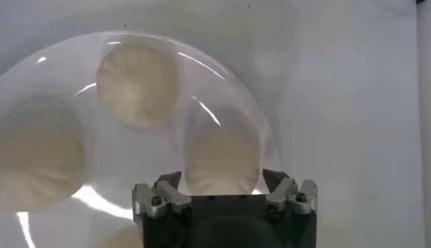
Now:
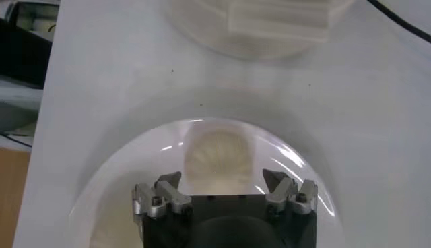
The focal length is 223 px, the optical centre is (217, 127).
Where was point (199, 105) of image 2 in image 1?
[123, 24]
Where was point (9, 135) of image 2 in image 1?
out of view
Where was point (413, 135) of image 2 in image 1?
[359, 60]
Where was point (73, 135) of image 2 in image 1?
out of view
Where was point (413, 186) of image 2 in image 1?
[355, 111]
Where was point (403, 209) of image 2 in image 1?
[344, 135]
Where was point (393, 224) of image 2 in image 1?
[334, 149]
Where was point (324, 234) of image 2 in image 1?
[261, 158]
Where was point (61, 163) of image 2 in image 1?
out of view
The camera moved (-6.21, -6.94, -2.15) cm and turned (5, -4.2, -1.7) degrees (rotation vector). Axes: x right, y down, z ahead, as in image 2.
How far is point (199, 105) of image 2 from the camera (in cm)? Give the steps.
Same point in image 1: (123, 24)
Lens distortion: small
Corrected for the turn = (123, 24) rotated by (-5, 4.2, 1.7) degrees = (147, 47)
Parallax in y = 47 - 105 = -58 px
Pixels from centre = 47 - 127 = -80 px
Depth = (focal length * move down - pixels from centre * move ahead) / parallax = (223 * (-6.94) - (-80) * (-2.15)) / (-58) = (-1547.62 - 172) / (-58) = -1719.62 / (-58) = 29.6 cm
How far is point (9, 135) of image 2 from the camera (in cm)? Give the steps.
Same point in image 1: out of view, so can't triangulate
Estimated depth ~ 77.9 cm
